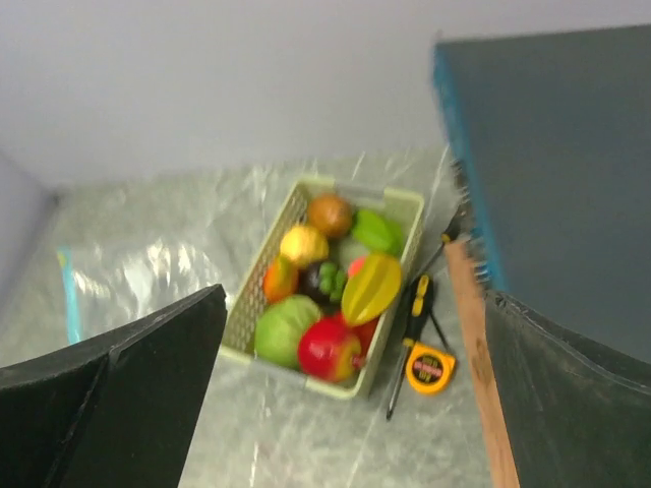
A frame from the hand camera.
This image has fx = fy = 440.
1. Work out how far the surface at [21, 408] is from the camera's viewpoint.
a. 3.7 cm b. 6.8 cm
b.
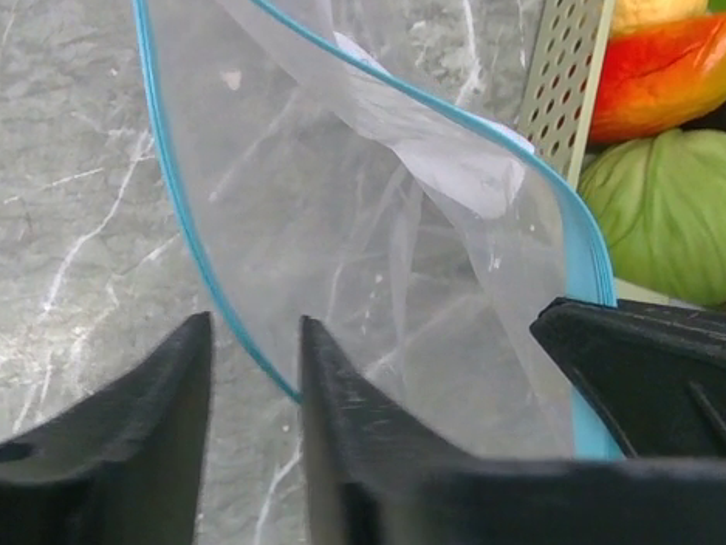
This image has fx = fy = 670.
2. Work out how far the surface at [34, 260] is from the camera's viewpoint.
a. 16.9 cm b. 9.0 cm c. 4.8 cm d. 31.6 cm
d.
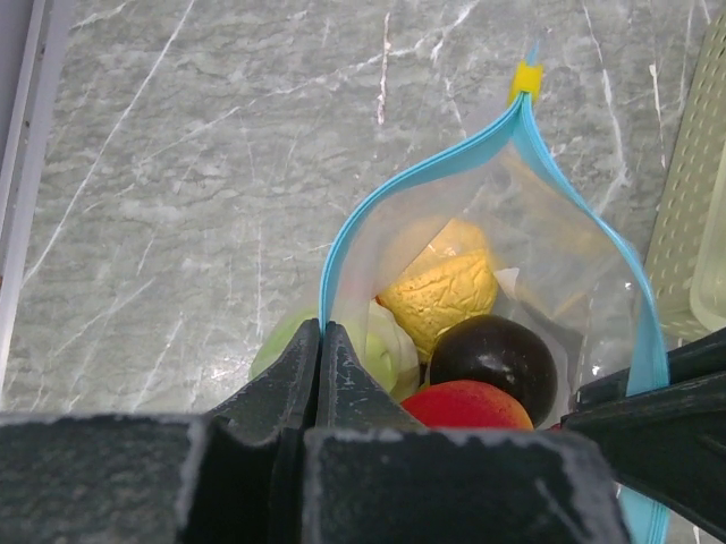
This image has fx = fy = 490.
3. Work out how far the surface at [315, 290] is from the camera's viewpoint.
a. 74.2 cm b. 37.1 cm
b.
